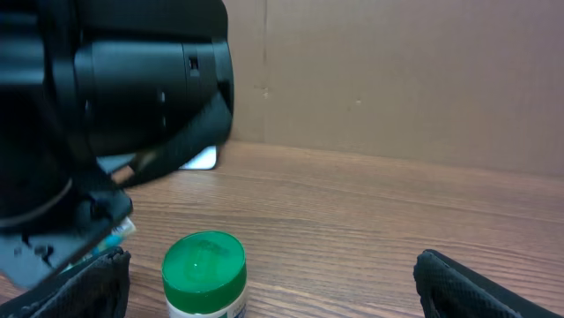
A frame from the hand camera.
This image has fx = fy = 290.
Given point (182,245) and point (293,91), the farther one from the lens is point (293,91).
Point (514,213) appears at a camera distance of 44.2 cm.
For point (370,243) versus point (235,81), closer to the camera is point (370,243).
Looking at point (466,124) and point (77,220), the camera sits closer to point (77,220).
Straight-line distance, point (182,245) to point (77,220): 8.7 cm.
